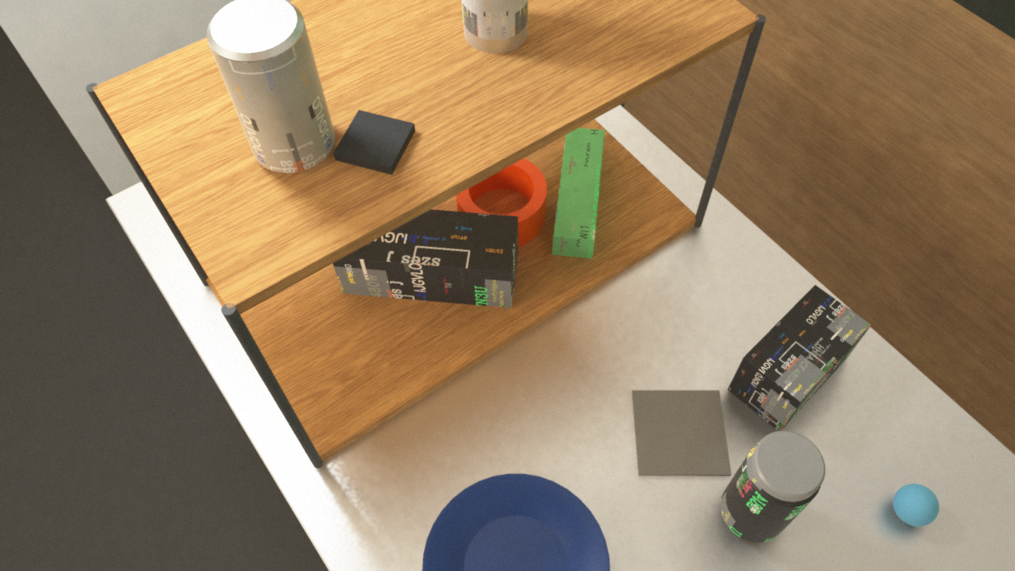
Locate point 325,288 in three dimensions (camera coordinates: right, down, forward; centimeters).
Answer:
(-20.7, 0.4, 94.0)

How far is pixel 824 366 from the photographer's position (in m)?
0.810

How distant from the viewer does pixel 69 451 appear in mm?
1689

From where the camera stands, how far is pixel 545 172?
1029mm

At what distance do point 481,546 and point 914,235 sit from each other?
813 millimetres

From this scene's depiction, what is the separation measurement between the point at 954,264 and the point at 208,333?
39.59 inches

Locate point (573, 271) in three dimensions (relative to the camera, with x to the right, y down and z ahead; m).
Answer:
(0.076, -0.016, 0.949)

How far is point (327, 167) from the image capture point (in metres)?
0.650

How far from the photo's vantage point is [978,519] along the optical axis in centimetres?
80.3

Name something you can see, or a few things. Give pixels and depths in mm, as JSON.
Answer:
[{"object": "jar", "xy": [772, 485], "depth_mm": 685}, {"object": "tile", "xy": [680, 433], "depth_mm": 850}]

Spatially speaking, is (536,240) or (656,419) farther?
(536,240)

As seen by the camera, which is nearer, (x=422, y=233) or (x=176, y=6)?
(x=422, y=233)

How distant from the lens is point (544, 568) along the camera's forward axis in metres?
0.779

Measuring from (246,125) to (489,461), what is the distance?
416 millimetres

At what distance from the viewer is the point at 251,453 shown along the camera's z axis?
1.682 meters

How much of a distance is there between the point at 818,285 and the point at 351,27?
0.589 metres

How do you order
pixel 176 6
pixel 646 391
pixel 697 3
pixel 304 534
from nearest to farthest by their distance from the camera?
pixel 697 3 < pixel 646 391 < pixel 176 6 < pixel 304 534

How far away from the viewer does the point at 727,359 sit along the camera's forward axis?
0.900 metres
